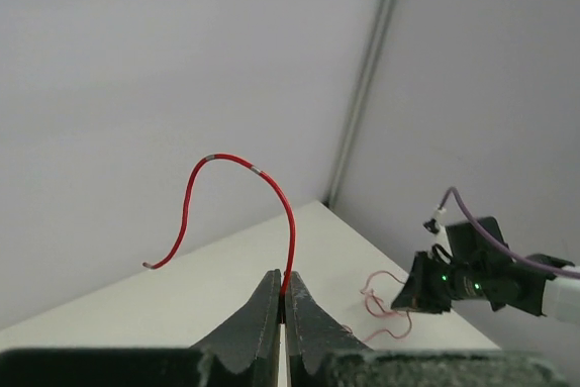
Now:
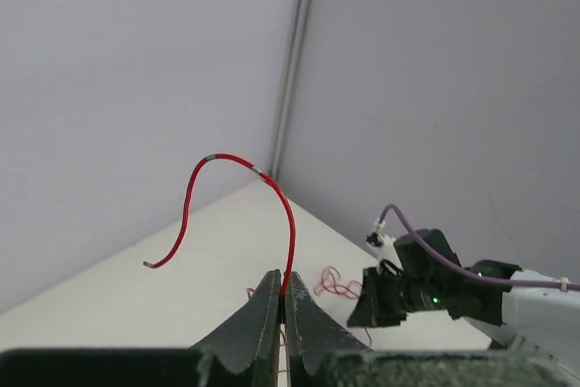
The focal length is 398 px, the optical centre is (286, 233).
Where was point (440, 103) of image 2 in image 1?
[513, 136]
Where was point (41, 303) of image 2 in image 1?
[100, 297]
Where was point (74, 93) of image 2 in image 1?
[155, 102]
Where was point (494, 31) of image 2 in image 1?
out of view
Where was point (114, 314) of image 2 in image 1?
[165, 316]
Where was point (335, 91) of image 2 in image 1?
[402, 118]
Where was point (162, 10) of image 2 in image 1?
[244, 31]
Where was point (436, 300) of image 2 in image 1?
moved
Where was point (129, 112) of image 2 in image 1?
[202, 124]
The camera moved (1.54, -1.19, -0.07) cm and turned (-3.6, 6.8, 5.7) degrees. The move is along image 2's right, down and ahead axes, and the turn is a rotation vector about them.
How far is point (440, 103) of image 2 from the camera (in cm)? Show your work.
In image 1: (513, 136)
Lens distortion: small
Corrected for the turn = (513, 136) rotated by (3.6, -6.8, -5.7) degrees = (446, 96)
Shift in y = 96 − 103 = -7 px, too small to triangulate
Depth by eye ≈ 76.8 cm
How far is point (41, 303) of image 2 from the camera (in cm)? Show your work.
In image 1: (100, 297)
Lens distortion: small
Corrected for the turn = (100, 297) rotated by (3.6, -6.8, -5.7) degrees = (48, 296)
Shift in x = 48 − 41 = 7 px, too small to triangulate
Depth by eye ≈ 73.3 cm
